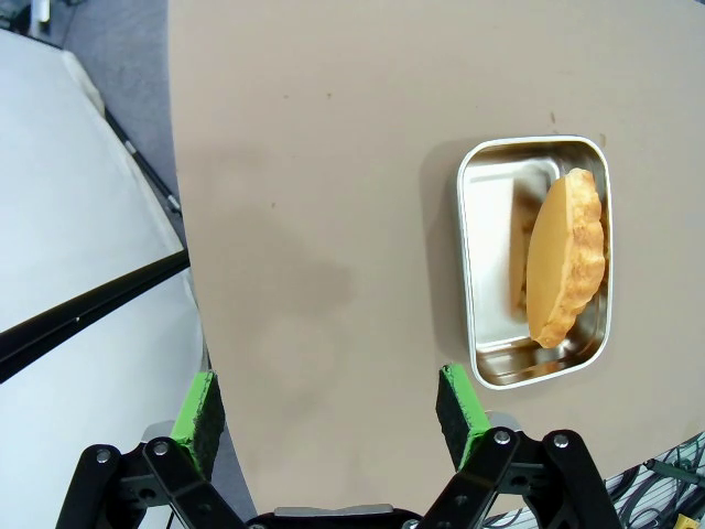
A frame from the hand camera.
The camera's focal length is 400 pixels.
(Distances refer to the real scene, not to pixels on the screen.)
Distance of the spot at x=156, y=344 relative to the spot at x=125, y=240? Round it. ~0.28 metres
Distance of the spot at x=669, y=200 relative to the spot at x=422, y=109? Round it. ~0.27 metres
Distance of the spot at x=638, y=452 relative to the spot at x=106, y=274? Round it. ~1.02 metres
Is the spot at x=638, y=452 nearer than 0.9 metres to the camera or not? yep
